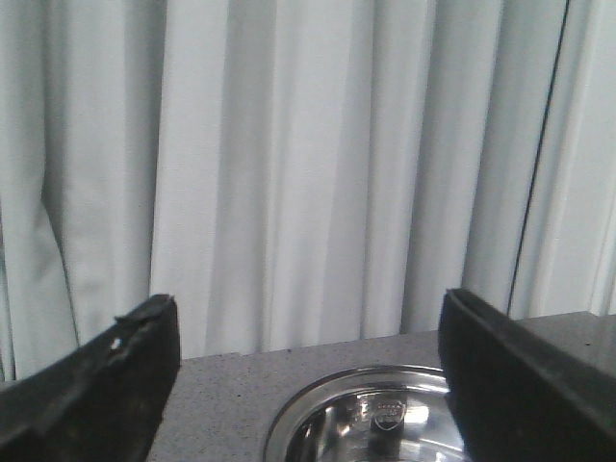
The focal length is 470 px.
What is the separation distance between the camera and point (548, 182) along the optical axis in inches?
32.65

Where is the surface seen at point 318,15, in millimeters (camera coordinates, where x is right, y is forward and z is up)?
(12, 604, 248)

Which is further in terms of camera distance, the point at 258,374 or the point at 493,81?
the point at 493,81

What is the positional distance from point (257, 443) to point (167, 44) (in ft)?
1.528

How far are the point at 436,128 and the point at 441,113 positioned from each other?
0.024m

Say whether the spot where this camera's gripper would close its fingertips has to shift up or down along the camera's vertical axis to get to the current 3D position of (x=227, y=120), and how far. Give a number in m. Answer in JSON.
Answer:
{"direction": "up", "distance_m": 0.147}

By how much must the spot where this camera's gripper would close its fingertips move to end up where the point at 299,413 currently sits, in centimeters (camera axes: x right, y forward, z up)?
(-0.6, 25.3, -12.3)

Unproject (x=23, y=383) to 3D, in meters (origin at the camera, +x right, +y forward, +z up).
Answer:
(-0.040, 0.067, -0.024)

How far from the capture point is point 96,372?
0.235 ft

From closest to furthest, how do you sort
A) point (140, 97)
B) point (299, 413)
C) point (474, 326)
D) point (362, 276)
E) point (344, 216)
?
point (474, 326)
point (299, 413)
point (140, 97)
point (344, 216)
point (362, 276)

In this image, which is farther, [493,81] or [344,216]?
[493,81]

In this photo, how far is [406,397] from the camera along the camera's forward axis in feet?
1.367

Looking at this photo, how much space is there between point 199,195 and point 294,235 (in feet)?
0.487

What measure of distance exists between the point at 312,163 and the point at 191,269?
0.709 ft

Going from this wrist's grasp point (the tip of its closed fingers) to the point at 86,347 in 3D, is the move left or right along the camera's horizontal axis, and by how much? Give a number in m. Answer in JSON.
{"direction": "left", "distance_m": 0.037}

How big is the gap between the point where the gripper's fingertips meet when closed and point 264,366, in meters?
0.581

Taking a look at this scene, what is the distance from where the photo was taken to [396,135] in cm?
70.2

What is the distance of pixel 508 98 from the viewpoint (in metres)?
0.765

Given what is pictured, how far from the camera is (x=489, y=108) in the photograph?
75.8 centimetres

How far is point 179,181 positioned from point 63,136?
147 mm

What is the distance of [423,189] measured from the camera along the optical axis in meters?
0.761

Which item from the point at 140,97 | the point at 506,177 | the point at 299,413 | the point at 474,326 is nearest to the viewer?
the point at 474,326

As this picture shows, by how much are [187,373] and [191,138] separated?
1.022 ft

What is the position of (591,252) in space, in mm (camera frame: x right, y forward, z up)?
(531, 900, -77)

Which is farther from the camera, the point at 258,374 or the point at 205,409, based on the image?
the point at 258,374

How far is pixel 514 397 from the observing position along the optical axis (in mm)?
79

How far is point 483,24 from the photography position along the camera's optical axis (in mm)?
707
